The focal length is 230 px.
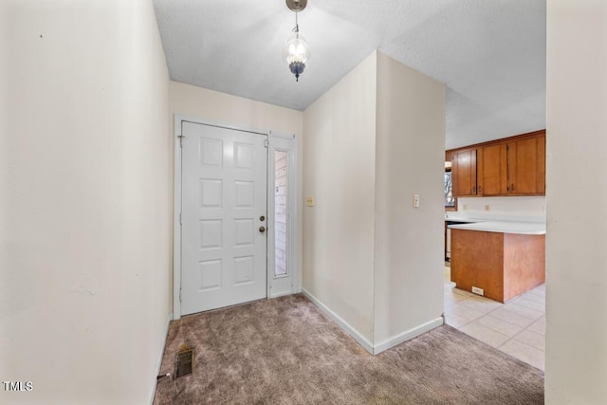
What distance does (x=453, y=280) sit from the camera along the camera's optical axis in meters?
3.32

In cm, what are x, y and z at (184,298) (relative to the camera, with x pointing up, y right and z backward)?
(-100, -124, -237)

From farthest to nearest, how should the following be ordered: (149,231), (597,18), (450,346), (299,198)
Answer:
(299,198) > (450,346) > (149,231) > (597,18)

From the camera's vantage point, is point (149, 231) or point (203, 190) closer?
point (149, 231)

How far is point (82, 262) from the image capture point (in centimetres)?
64

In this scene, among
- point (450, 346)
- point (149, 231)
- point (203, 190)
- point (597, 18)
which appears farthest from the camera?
point (203, 190)

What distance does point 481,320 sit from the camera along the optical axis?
7.84ft

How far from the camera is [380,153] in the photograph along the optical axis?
1895 mm

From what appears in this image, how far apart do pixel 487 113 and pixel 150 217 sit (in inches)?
155

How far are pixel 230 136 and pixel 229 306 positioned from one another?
6.35ft

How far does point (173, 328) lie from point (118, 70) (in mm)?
2212

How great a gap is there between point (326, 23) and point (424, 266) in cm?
216

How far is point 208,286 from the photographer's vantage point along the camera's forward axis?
2482 millimetres

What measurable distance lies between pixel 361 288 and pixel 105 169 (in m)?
1.91

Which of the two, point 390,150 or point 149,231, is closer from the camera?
point 149,231

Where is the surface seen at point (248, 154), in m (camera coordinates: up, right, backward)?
(0.57, -0.65, -2.69)

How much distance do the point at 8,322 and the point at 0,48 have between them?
1.55 ft

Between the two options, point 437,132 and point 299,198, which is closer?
point 437,132

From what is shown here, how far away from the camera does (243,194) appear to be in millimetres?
2664

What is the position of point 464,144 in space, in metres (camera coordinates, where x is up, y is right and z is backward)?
(1.12, 3.11, -4.41)

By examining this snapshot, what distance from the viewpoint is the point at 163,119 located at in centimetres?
194

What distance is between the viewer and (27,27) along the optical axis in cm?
45

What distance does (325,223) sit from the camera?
2537 mm
